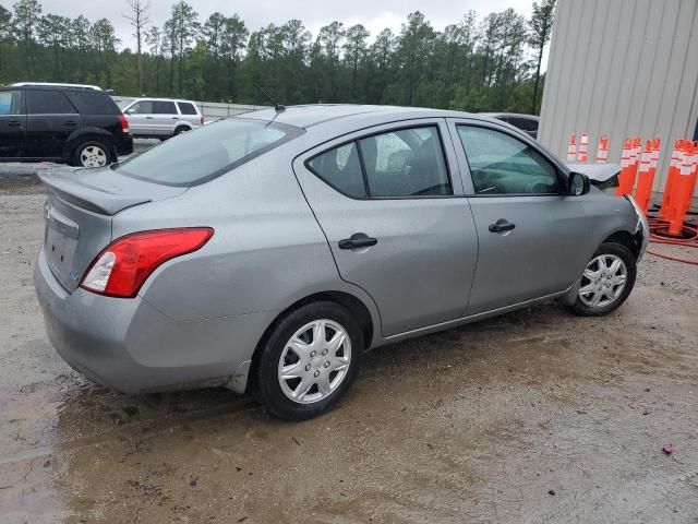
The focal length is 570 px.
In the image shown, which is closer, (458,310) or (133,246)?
(133,246)

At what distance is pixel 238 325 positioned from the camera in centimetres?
261

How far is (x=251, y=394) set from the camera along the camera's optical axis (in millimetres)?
2932

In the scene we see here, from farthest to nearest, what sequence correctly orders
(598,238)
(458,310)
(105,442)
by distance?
(598,238)
(458,310)
(105,442)

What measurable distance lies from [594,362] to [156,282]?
114 inches

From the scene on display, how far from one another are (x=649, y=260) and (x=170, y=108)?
17678 mm

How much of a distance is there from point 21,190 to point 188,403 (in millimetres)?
8530

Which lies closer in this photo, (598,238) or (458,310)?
(458,310)

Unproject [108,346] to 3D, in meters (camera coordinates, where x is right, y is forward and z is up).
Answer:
(-1.01, 2.41, -0.35)

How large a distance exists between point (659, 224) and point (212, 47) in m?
78.0

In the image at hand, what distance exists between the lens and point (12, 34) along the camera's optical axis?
6769 cm

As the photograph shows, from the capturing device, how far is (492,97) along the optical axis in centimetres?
6288

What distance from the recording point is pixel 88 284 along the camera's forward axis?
8.04 ft

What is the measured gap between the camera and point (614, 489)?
2580 mm

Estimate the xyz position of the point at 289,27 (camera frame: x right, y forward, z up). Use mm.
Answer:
(-8254, 79812, 32487)

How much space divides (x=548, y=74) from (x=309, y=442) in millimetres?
11592

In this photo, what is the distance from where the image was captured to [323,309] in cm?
287

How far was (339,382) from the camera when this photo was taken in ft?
10.1

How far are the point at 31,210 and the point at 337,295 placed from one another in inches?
270

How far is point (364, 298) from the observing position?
3021 mm

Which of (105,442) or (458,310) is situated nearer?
(105,442)

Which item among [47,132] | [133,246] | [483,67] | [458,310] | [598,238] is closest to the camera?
[133,246]

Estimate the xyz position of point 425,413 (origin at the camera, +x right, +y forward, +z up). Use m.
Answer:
(0.42, 3.15, -0.83)
